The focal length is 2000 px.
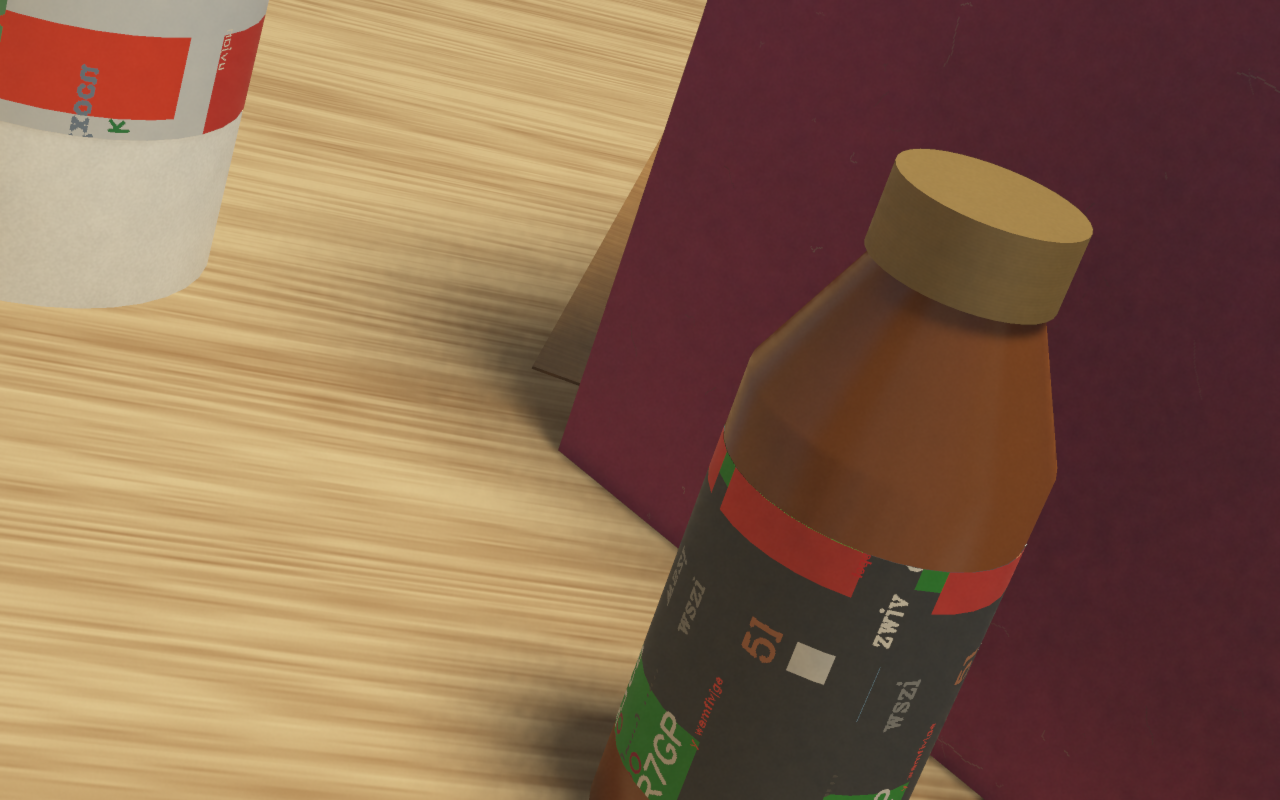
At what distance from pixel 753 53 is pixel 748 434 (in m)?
0.118

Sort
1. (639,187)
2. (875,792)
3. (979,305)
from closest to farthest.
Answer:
(979,305) → (875,792) → (639,187)

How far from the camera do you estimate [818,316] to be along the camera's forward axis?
0.960 ft

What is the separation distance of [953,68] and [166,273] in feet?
0.610

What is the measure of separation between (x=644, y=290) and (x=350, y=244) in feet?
0.381

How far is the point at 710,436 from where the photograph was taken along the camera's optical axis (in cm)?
40.8

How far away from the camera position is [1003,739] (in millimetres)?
366

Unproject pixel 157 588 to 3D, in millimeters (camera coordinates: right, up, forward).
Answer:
(-85, -33, 351)

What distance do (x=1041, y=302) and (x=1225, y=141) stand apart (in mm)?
62

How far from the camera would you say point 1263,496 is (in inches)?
12.79

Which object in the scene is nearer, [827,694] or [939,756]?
[827,694]

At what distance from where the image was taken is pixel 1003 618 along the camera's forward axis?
0.363m

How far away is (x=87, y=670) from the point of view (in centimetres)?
32.5

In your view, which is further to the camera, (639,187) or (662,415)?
(639,187)

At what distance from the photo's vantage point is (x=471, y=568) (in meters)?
0.388

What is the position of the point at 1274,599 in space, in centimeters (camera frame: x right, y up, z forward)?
(10.3, -3.2, 32.6)

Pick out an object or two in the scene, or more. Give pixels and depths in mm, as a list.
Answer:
- bottle (860, 507): 283 mm

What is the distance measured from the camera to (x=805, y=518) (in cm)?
28.8
